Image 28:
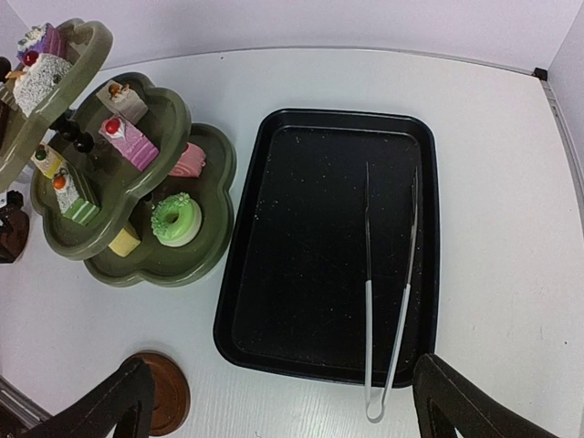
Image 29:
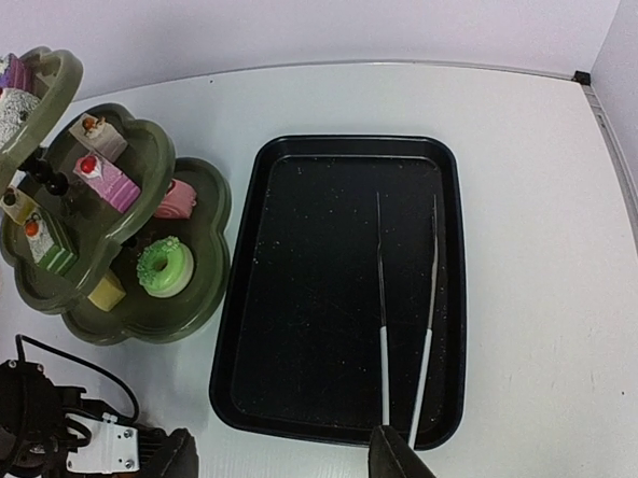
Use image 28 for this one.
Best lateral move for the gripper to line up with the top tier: left.
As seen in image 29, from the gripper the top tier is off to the left.
